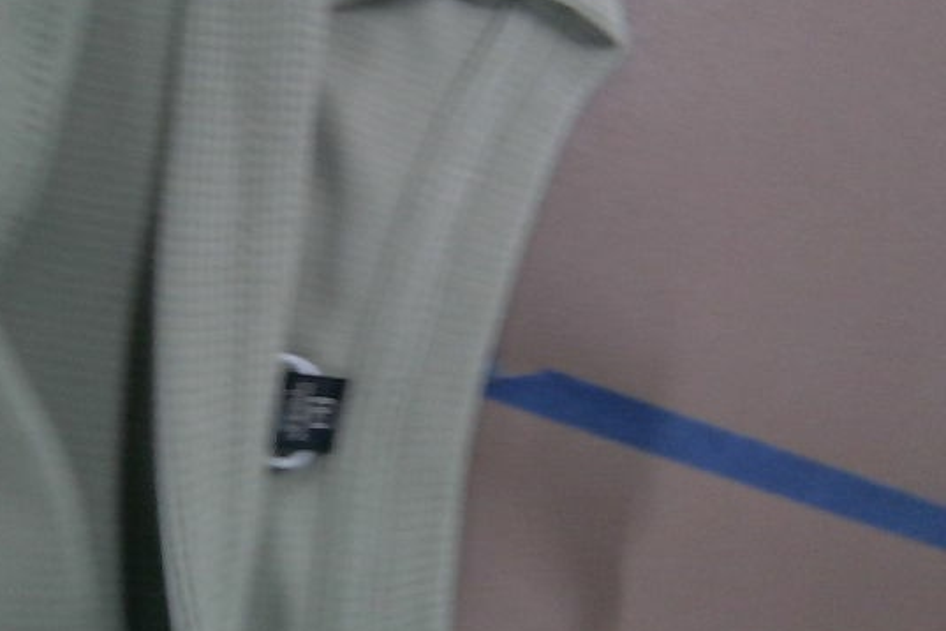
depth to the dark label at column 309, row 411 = 150 mm
